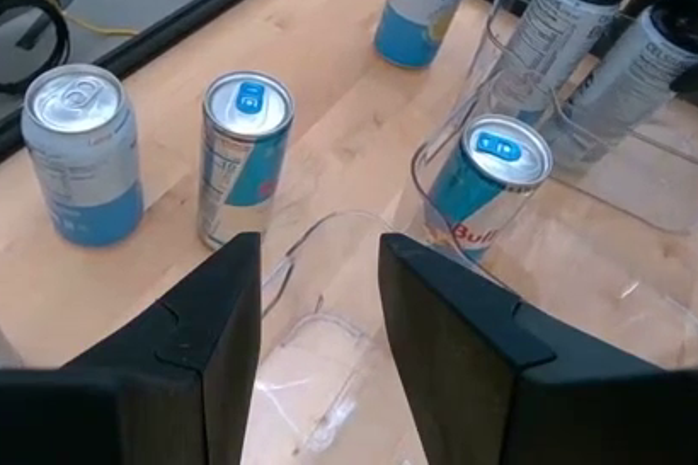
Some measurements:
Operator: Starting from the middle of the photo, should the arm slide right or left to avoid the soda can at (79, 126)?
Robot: Right.
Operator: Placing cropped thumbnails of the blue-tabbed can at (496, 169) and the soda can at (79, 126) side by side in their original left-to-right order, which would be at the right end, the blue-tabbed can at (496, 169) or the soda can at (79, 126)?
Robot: The blue-tabbed can.
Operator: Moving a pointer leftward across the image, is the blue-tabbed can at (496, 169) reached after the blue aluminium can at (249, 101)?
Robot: No.
